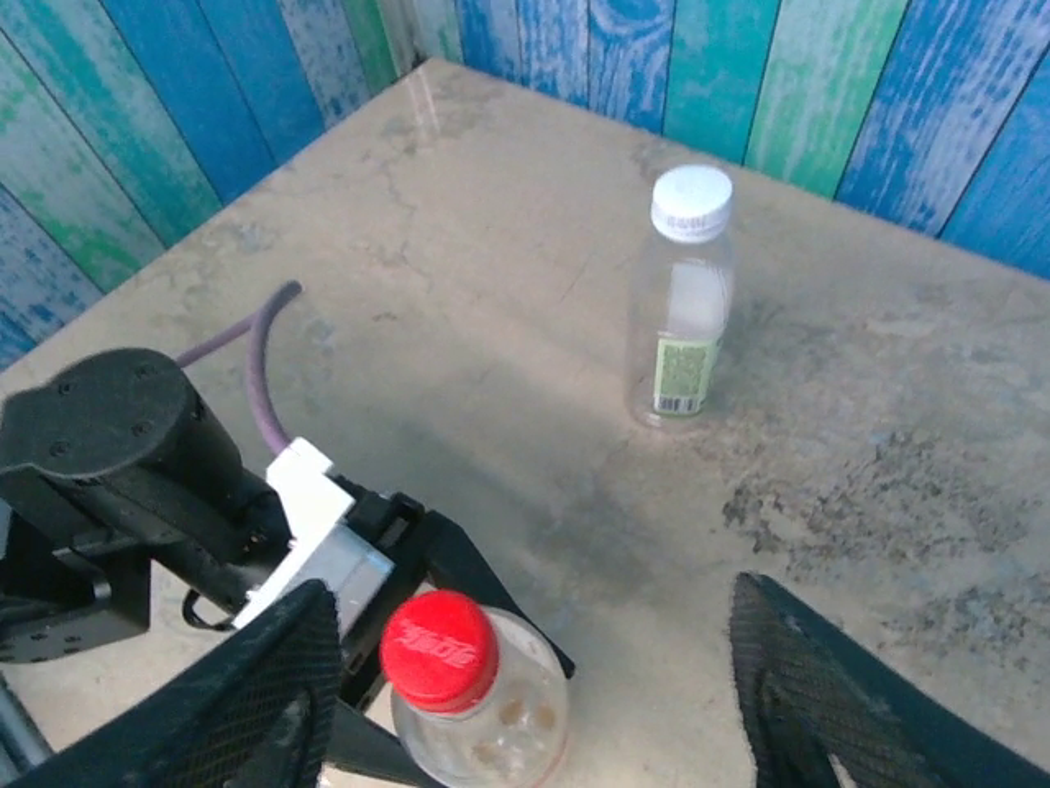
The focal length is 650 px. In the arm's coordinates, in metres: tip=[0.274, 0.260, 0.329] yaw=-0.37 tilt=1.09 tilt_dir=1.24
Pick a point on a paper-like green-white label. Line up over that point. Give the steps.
Paper-like green-white label: pixel (676, 375)
Going straight down, the gripper lands at: (589, 771)
Gap right in the image ≈ 0.068 m
Gap up in the image ≈ 0.209 m
Image right, in the arm's axes = (cos(yaw), sin(yaw)) = (cos(-0.37), sin(-0.37)) = (0.932, -0.362)
Image up, in the arm's axes = (-sin(yaw), cos(yaw)) = (0.362, 0.932)
Move = gap right × image right + gap up × image up = 0.068 × (0.932, -0.362) + 0.209 × (0.362, 0.932) = (0.139, 0.170) m
New position = tip + move = (0.274, 0.260) + (0.139, 0.170) = (0.413, 0.430) m
Distance to move = √(0.139² + 0.170²) = 0.220 m
Lined up already (within 0.02 m)? 0.220 ≥ 0.02, so no
